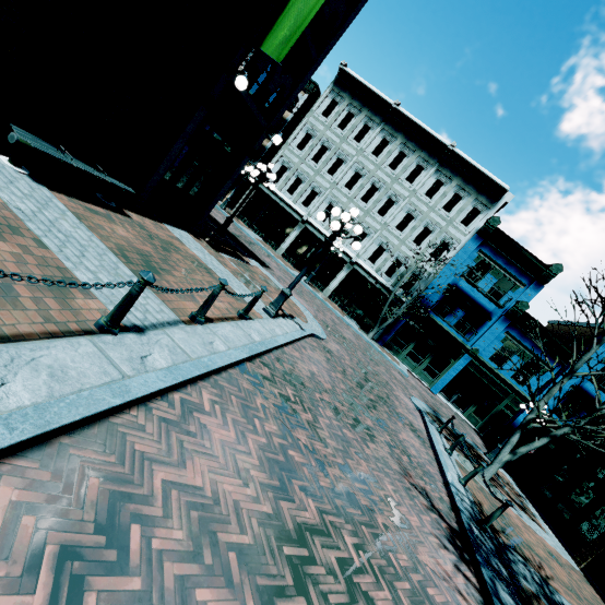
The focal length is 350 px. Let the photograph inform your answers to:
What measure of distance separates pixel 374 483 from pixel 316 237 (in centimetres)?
2286

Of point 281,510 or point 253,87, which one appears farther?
point 253,87

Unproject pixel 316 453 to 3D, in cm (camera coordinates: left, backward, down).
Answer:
(-21, -532, 235)

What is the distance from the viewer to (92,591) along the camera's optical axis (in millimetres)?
1972

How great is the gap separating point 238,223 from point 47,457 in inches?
970

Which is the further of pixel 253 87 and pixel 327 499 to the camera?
pixel 253 87

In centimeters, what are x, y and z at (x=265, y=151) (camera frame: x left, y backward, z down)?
(301, -2921, -1234)

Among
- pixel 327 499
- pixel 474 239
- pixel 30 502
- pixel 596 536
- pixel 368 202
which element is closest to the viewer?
pixel 30 502

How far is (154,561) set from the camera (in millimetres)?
2354

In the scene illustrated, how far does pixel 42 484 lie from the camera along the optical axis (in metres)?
2.27

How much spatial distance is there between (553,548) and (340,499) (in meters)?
10.8

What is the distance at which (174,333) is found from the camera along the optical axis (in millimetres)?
4994

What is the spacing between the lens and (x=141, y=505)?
2.64 meters

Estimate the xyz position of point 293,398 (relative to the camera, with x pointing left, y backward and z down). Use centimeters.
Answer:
(18, -649, 180)

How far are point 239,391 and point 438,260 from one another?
22.1 metres

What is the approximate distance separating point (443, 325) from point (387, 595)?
22.7m

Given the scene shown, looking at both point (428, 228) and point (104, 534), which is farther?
point (428, 228)

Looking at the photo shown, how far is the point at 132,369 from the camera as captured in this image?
3.68 meters

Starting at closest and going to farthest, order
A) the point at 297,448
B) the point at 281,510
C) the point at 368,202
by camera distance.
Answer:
the point at 281,510
the point at 297,448
the point at 368,202

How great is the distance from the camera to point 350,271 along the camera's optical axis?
26798 mm

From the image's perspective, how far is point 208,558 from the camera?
2648 mm

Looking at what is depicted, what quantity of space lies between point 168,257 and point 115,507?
20.0 ft

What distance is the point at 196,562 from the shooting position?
2.55 m
